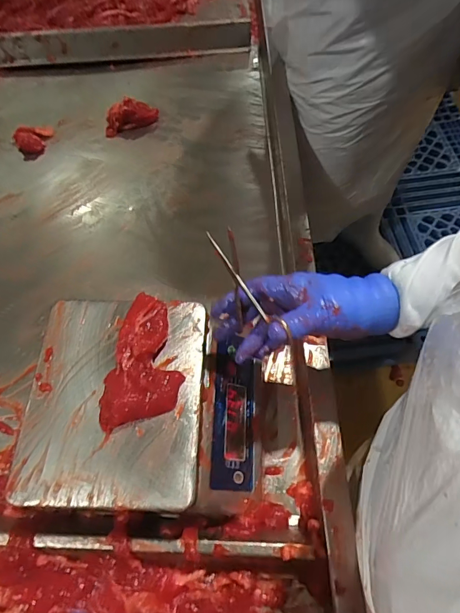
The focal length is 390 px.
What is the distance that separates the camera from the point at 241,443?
46.7 centimetres

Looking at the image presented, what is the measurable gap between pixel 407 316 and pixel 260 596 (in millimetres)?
349

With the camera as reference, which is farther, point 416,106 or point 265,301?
point 416,106

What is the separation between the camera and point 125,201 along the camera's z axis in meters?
0.72

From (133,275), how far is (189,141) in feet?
1.05

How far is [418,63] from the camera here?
0.68 metres

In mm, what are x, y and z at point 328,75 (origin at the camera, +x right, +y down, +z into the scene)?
(168, -394, 670)

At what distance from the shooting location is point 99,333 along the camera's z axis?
463 millimetres

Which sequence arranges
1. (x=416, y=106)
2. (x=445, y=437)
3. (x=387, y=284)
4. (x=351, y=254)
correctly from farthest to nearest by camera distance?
(x=351, y=254), (x=416, y=106), (x=387, y=284), (x=445, y=437)

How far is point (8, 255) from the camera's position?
2.165ft

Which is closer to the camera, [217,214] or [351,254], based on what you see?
[217,214]

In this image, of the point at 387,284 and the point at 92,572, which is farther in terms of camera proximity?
the point at 92,572

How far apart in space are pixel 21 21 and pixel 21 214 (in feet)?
1.93

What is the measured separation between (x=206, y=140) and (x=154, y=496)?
645mm

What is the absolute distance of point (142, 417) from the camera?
0.41m

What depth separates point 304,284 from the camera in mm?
392

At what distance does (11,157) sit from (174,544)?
2.464 feet

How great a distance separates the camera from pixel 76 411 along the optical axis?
1.380 ft

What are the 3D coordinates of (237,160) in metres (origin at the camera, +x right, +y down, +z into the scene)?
(0.014, -0.281, 0.755)

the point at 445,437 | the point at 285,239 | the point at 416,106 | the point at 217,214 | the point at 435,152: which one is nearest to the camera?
the point at 445,437

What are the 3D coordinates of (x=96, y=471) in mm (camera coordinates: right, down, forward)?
(-134, 165, 393)

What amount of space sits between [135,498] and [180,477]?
4.7 cm

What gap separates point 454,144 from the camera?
1493mm
